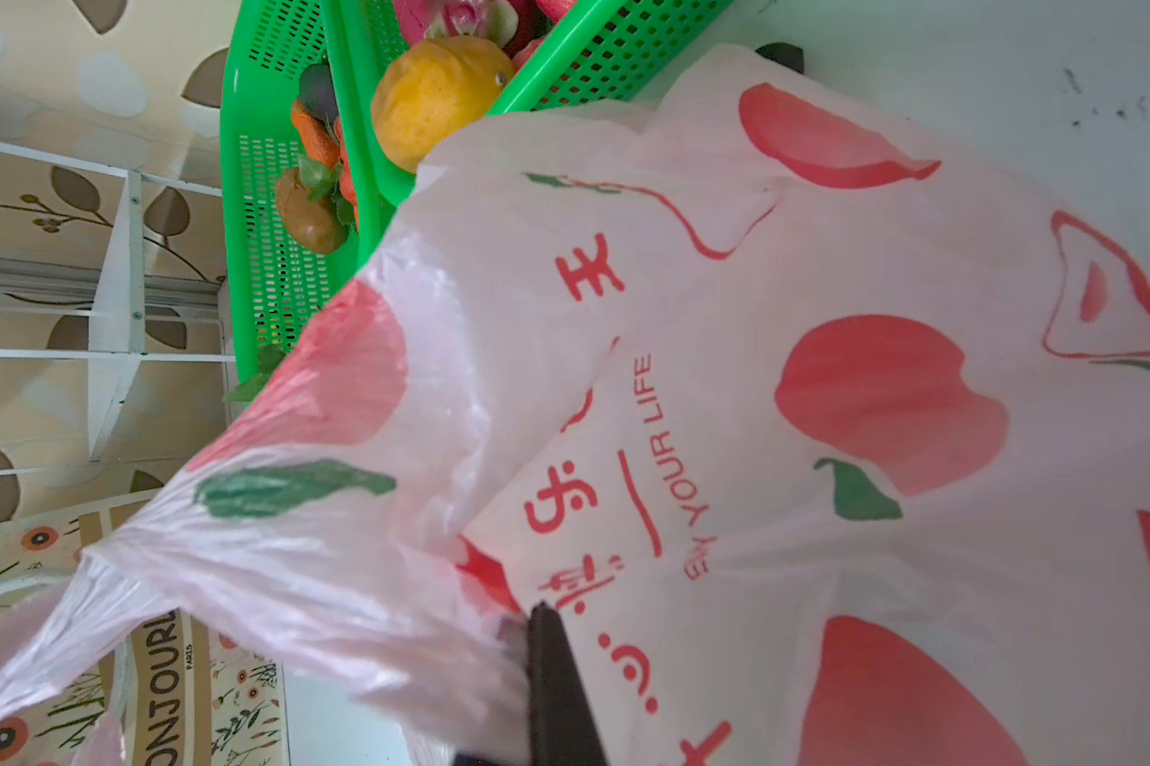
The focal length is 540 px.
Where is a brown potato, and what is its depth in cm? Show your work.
Pixel: (307, 213)
Edges: (276, 184), (338, 249)
Size in pixels = √((338 − 276)² + (249 − 184)²) = 90 px
True size ≈ 8.2 cm
Depth = focal length × true size / size in pixels = 540 × 8.2 / 90 = 49.2 cm
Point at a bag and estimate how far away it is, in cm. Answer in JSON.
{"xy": [204, 727], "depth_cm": 54.1}
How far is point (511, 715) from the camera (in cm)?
6.9
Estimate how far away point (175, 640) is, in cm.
54.3
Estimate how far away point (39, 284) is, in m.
0.77
